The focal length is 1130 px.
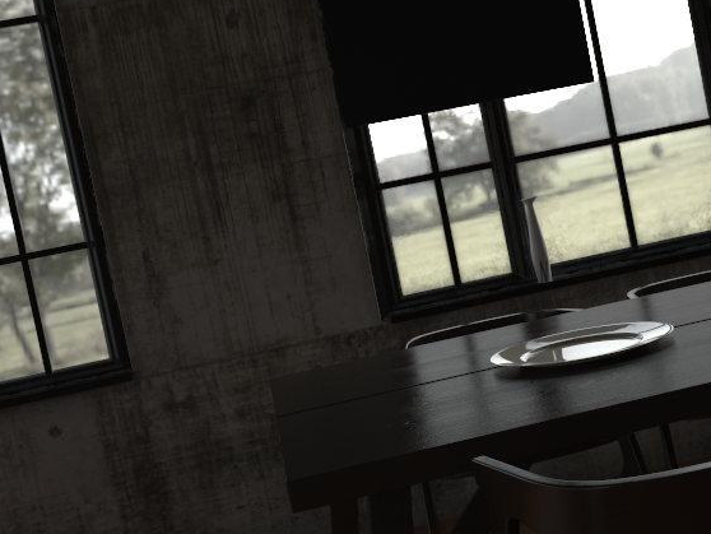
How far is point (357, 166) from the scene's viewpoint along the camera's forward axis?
17.3ft

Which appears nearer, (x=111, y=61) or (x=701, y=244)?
(x=111, y=61)

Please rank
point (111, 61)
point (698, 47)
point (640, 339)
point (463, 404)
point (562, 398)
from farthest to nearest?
point (698, 47)
point (111, 61)
point (640, 339)
point (463, 404)
point (562, 398)

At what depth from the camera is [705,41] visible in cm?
542

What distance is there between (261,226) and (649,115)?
196 cm

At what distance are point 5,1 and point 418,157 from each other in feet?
6.51

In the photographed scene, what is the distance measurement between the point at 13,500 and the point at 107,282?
104 centimetres

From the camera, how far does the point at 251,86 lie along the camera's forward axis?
5144 mm

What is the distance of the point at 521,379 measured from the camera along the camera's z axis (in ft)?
9.76

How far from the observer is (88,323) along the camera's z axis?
17.1ft

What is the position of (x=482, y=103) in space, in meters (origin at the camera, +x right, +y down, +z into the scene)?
(0.61, -0.78, 5.34)

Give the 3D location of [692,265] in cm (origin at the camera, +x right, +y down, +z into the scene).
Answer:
(163, -1, 538)

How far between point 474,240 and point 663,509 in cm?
351

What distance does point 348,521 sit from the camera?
3937 millimetres

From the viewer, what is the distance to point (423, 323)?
17.3ft

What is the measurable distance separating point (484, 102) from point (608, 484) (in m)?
3.56

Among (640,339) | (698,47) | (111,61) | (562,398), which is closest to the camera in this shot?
(562,398)

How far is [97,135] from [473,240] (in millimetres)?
1789

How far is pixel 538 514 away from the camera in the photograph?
2046mm

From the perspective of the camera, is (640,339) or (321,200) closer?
(640,339)

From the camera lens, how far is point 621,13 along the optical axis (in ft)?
17.7

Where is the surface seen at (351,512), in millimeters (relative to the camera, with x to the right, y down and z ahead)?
(-13, 850, 3932)

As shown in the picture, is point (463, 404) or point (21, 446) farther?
point (21, 446)
